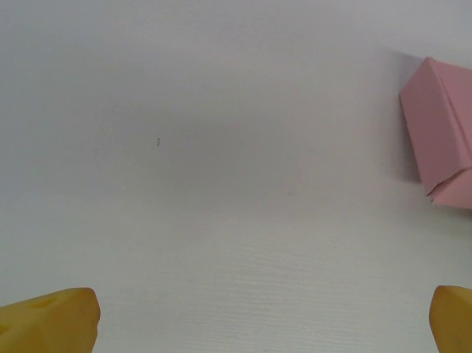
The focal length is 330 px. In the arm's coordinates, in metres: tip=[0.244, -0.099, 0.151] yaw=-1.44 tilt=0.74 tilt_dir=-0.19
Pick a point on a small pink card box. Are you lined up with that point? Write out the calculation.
Small pink card box: at (461, 141)
Going straight down, the gripper lands at: (202, 281)
Error right in the image ≈ 0.150 m
Error up in the image ≈ 0.085 m
Image right, in the arm's axes = (cos(yaw), sin(yaw)) = (cos(-1.44), sin(-1.44)) = (0.130, -0.991)
Image up, in the arm's axes = (-sin(yaw), cos(yaw)) = (0.991, 0.130)
Move = error right · image right + error up · image up = 0.150 · (0.130, -0.991) + 0.085 · (0.991, 0.130) = (0.104, -0.138) m
Goal = tip + move = (0.244, -0.099) + (0.104, -0.138) = (0.348, -0.237) m
Length of the move = √(0.104² + (-0.138)²) = 0.173 m
Lined up (within 0.02 m)? 0.173 ≥ 0.02, so no
